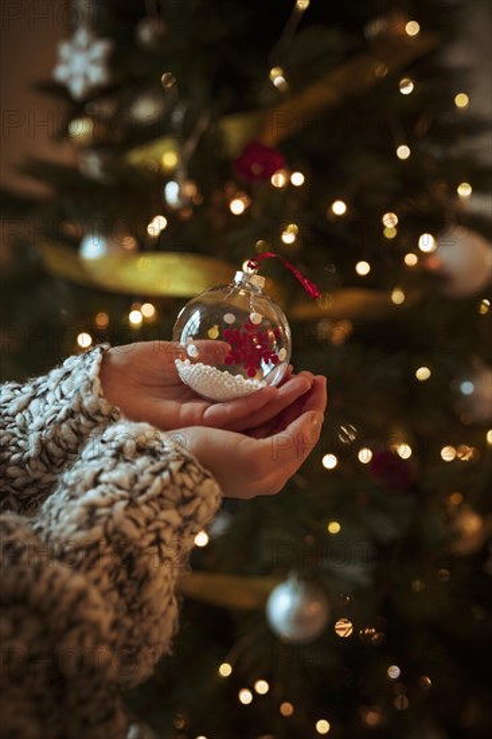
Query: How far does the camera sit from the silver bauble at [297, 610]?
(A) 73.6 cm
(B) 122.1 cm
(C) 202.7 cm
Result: (B)
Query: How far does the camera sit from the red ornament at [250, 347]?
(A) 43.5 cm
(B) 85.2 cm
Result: (B)
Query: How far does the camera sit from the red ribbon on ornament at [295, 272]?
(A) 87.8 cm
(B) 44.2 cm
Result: (A)
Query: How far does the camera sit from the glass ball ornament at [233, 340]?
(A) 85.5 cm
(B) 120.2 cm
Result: (A)
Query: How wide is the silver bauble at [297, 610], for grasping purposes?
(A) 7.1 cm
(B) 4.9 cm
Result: (A)
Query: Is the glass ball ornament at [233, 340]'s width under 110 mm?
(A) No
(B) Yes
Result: (B)
